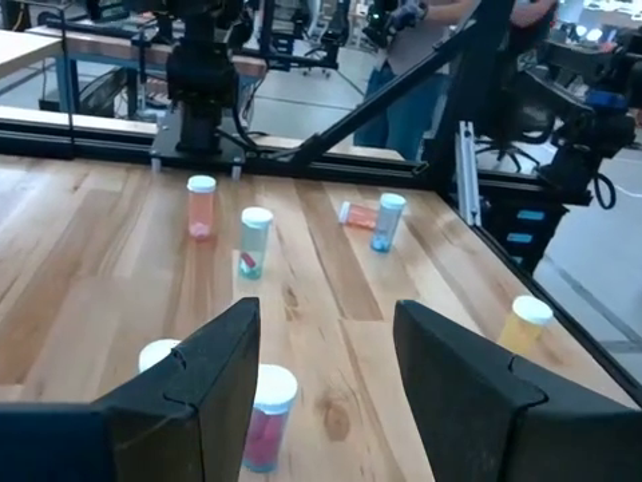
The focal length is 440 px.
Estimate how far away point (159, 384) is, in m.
0.062
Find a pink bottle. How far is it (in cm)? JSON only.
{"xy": [202, 182], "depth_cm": 42.0}
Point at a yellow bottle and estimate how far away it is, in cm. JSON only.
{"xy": [531, 315], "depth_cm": 31.8}
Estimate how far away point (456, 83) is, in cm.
58.8
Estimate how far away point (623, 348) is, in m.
1.798
